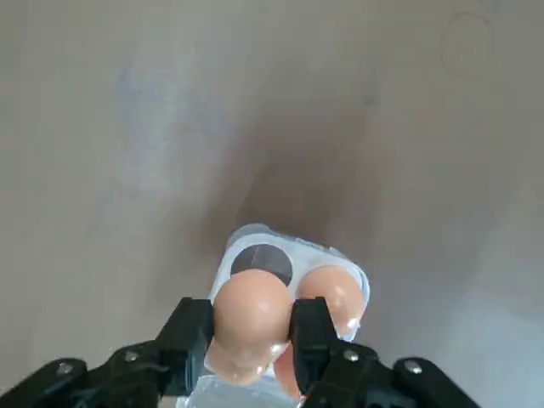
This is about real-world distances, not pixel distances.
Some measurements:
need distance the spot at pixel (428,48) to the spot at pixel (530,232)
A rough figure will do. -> 17 cm.
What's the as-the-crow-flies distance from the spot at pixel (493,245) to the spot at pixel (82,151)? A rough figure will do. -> 32 cm.
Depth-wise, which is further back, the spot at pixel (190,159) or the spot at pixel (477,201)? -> The spot at pixel (477,201).
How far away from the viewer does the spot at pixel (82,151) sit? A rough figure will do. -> 21 cm.
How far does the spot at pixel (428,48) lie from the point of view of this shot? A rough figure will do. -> 23 cm.
